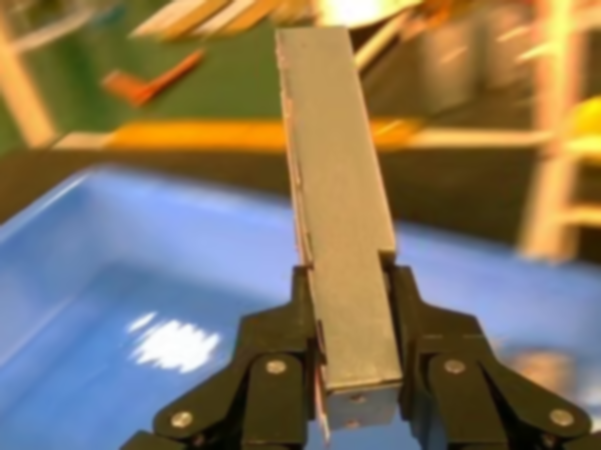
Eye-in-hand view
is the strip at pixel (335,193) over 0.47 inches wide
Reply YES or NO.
YES

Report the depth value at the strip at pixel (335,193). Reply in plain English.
In this image, the depth of the strip at pixel (335,193) is roughly 6.8 inches.

